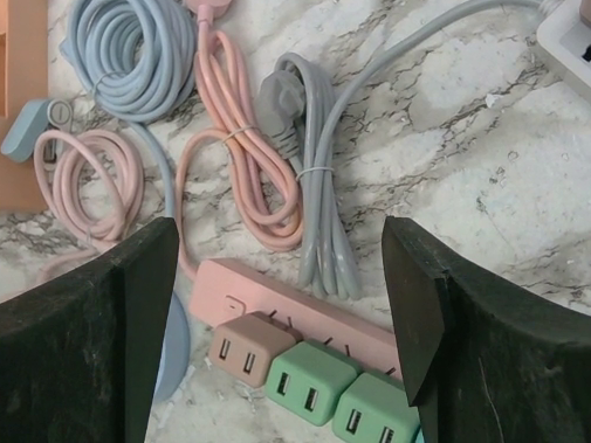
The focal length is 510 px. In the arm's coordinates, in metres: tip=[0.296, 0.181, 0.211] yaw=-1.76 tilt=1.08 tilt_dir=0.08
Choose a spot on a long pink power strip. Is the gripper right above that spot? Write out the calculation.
Long pink power strip: pixel (236, 291)
Going straight down, the gripper lands at: (430, 233)
Offset right in the image: about -0.128 m
Offset up in the image: about -0.039 m
Image right, in the arm's axes = (cos(yaw), sin(yaw)) = (cos(-1.76), sin(-1.76)) = (-0.188, -0.982)
Image up, in the arm's axes = (-sin(yaw), cos(yaw)) = (0.982, -0.188)
Move = offset right * image right + offset up * image up = -0.128 * (-0.188, -0.982) + (-0.039) * (0.982, -0.188) = (-0.014, 0.133) m
Goal = tip + move = (0.296, 0.181) + (-0.014, 0.133) = (0.282, 0.314) m
Distance to move = sqrt((-0.014)^2 + 0.133^2) = 0.134 m
Lined up (within 0.02 m)? 0.134 >= 0.02, so no
